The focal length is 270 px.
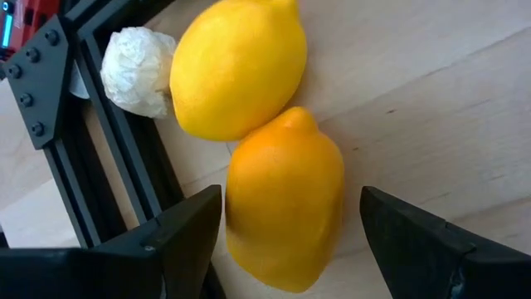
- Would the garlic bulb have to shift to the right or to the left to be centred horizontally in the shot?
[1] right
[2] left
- [1]
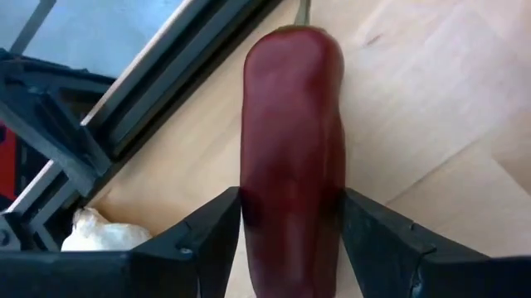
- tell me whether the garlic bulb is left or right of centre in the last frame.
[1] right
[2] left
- [2]
